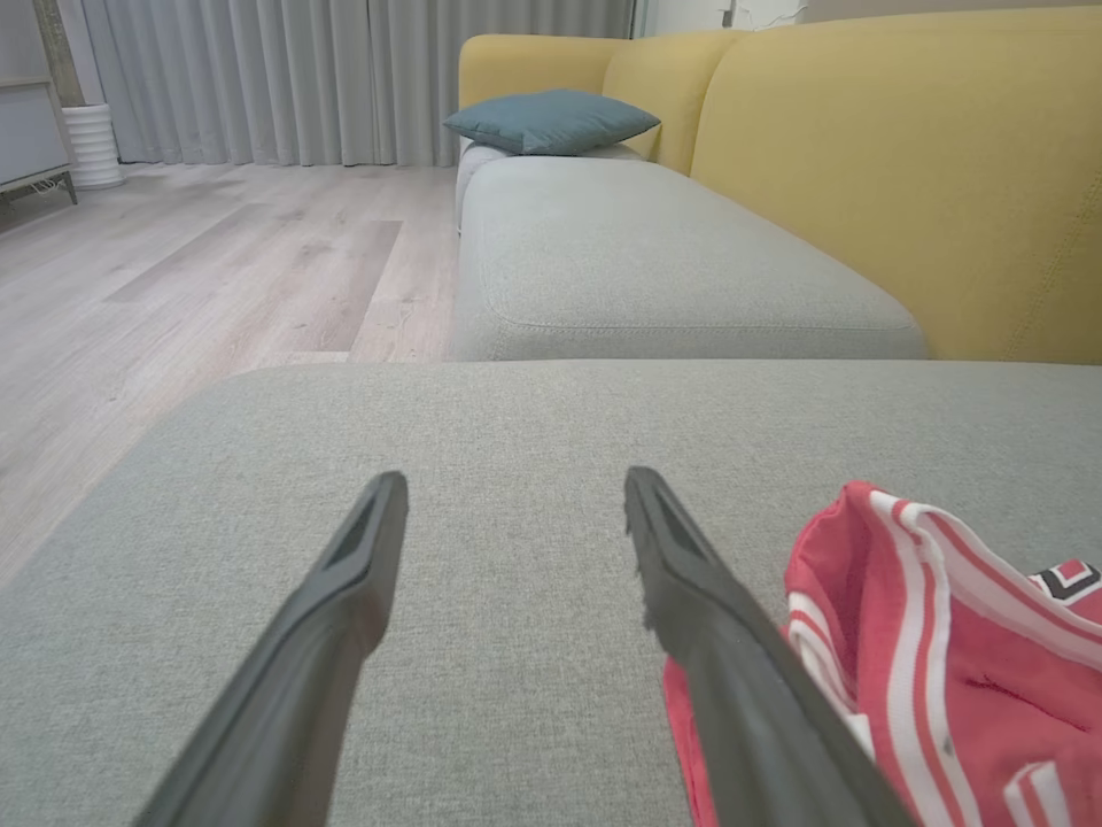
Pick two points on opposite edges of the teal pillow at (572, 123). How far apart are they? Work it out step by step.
Physical size ~ 65.1 cm
Edge pixels: (443, 123), (659, 123)
Size in pixels = 659 - 443 = 216 px
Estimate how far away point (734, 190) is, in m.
1.254
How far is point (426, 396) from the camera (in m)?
0.404
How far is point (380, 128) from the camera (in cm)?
331.8
